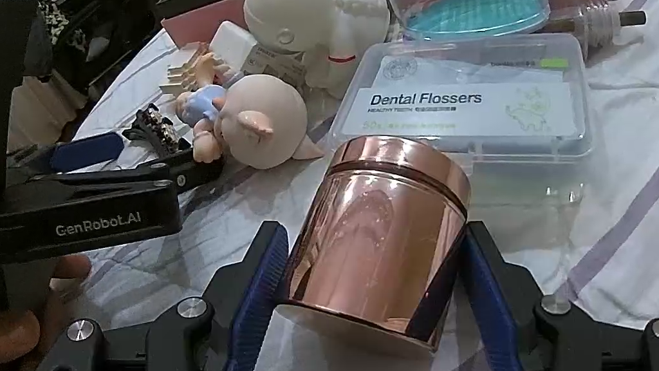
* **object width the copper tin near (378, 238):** 4.1 centimeters
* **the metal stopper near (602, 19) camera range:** 15.3 centimeters
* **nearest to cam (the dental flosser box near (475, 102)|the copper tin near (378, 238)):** the copper tin
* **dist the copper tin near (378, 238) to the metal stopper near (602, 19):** 14.3 centimeters
